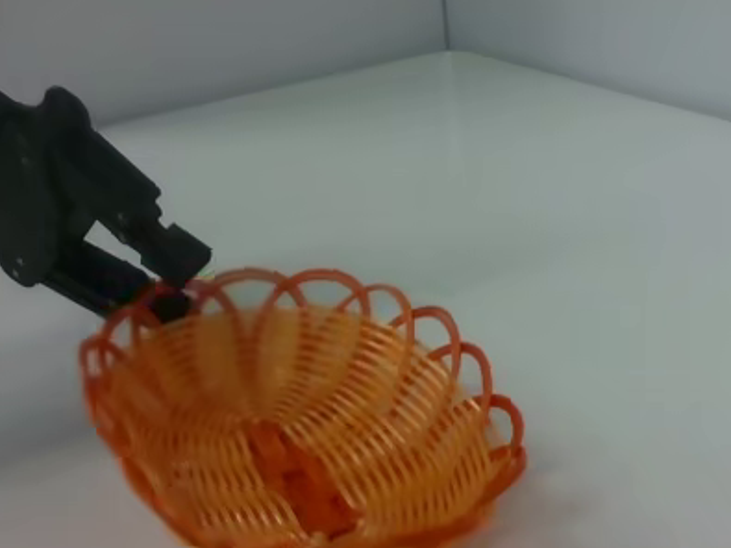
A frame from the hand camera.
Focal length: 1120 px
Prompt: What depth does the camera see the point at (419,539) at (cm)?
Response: 30.8 centimetres.

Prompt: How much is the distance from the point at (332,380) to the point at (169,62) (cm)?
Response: 58.2 centimetres.

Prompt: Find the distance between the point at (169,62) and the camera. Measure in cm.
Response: 93.5 centimetres.

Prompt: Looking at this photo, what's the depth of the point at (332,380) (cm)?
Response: 41.5 centimetres.

